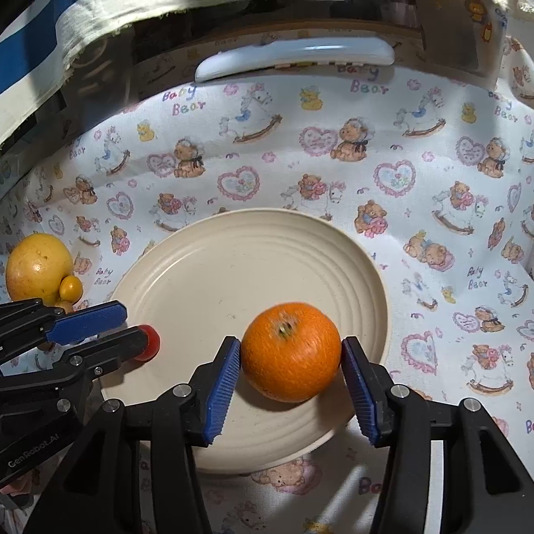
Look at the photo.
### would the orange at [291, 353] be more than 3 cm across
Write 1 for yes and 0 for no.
1

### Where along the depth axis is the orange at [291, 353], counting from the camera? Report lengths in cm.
10.3

